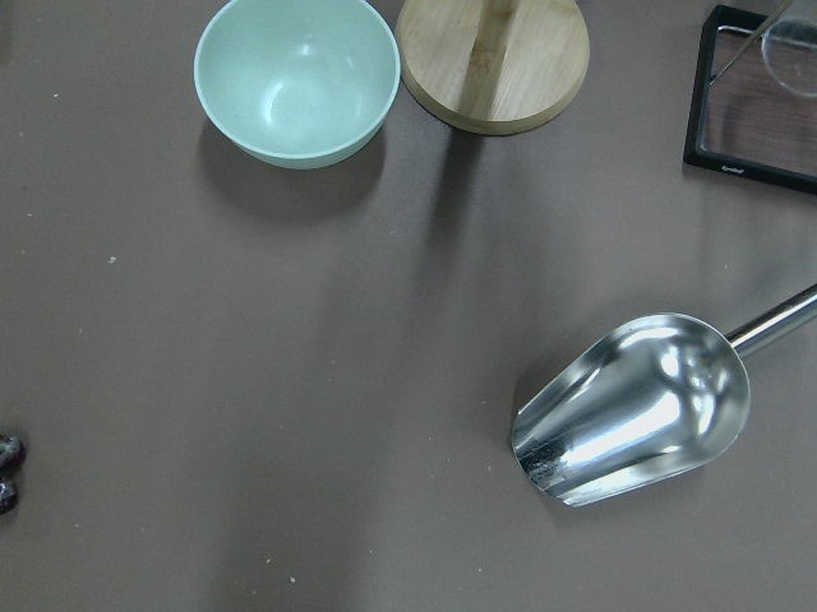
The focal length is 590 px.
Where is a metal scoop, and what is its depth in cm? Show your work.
Location: (632, 411)
Endpoints: (647, 317), (697, 467)
Apparent span = √((697 − 647)² + (467 − 317)²) = 158 px
Real span ≈ 9.7 cm
Distance from the camera = focal length × real span / apparent span = 590 × 9.7 / 158 = 36.2 cm
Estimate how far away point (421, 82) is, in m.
0.439
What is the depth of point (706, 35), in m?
0.464
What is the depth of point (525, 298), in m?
0.416
